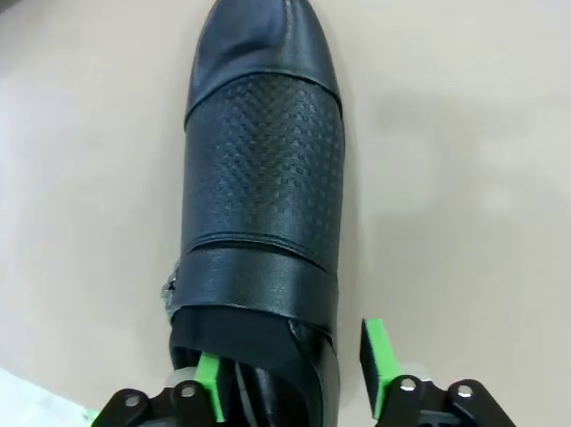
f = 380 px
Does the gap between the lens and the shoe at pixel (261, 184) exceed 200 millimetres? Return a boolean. False
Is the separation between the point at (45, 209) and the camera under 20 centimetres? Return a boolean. False
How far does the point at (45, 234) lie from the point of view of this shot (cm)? About 28.0 centimetres.
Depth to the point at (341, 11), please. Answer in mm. About 187 millimetres.
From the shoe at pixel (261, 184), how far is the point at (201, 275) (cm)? About 4.3 centimetres.
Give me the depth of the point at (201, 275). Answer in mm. About 137 millimetres.
